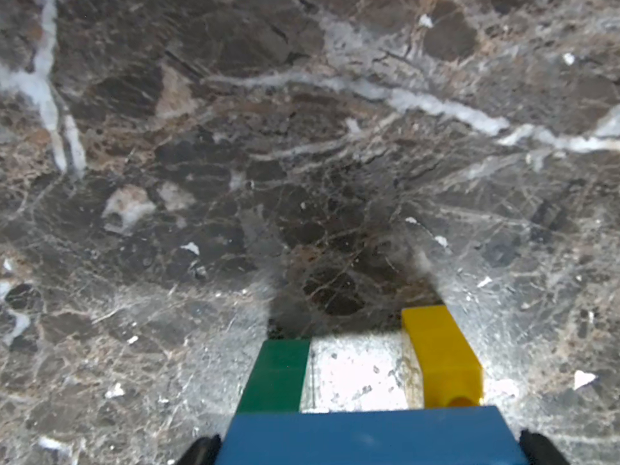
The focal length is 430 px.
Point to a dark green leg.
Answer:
(276, 376)

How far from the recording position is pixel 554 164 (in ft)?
0.43

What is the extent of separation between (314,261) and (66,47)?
0.10 m

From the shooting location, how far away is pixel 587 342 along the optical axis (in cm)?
14.2

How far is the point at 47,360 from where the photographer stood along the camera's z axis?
15.6 cm

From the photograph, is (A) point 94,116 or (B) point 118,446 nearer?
(A) point 94,116

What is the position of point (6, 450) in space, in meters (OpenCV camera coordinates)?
(-0.102, 0.069, 0.164)

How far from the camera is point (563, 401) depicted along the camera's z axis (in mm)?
147

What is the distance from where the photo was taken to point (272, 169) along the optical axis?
0.14 metres

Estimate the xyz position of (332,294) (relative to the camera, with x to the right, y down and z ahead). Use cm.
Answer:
(0.8, 1.9, 14.5)

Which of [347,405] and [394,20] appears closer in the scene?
[394,20]

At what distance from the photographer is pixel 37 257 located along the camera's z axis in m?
0.15

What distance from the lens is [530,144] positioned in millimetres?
130

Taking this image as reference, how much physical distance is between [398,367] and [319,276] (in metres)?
0.04

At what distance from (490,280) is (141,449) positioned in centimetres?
13.2

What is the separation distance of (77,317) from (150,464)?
0.179 feet

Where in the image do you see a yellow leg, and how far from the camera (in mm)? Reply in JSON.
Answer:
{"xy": [442, 357], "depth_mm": 116}

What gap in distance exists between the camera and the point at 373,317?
0.477 feet
